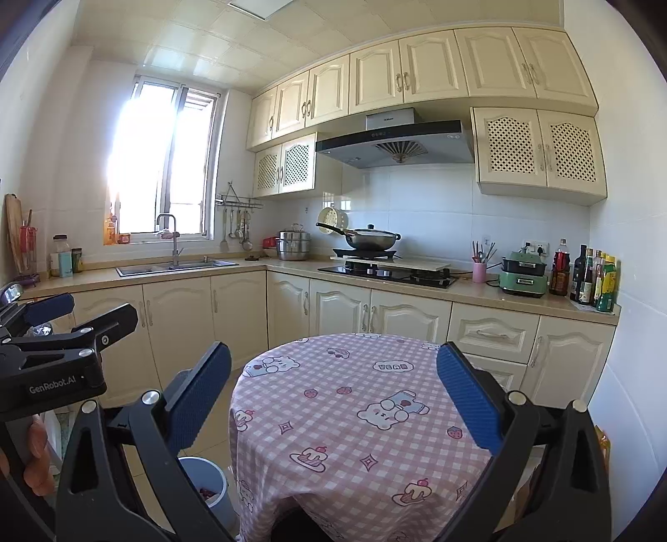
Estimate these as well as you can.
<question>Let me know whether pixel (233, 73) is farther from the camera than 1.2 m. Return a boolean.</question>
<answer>True</answer>
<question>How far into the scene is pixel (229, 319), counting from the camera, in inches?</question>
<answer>I'd say 60.3 in.</answer>
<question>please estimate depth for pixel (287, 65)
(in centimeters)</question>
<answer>Roughly 153.2 cm.</answer>
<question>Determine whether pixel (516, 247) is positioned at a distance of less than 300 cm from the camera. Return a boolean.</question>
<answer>True</answer>
